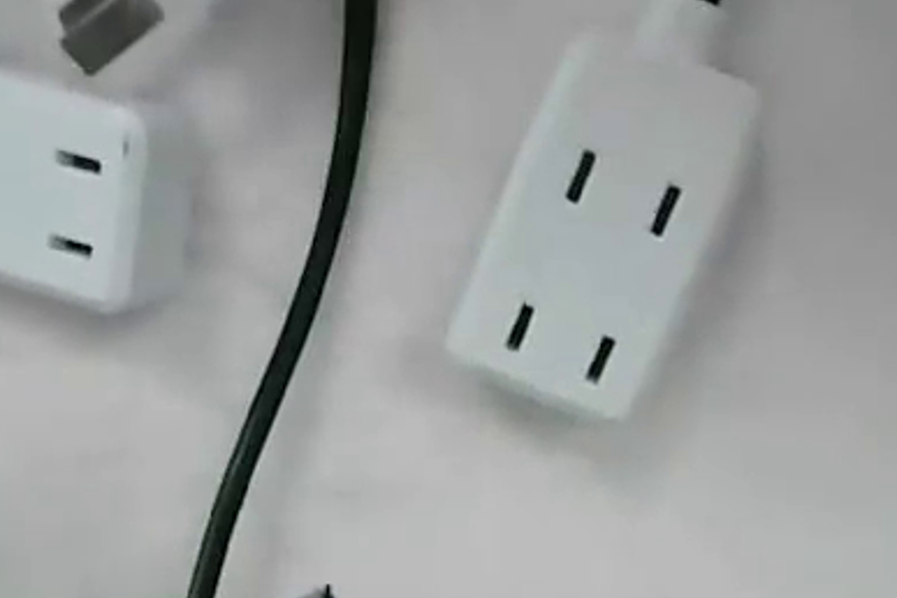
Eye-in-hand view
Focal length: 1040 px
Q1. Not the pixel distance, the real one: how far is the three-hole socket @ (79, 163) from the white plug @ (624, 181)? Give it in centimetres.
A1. 7.7

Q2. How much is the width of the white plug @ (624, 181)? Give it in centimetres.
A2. 2.9

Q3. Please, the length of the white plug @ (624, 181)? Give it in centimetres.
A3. 6.0

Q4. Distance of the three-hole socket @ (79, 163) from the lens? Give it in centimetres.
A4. 15.0

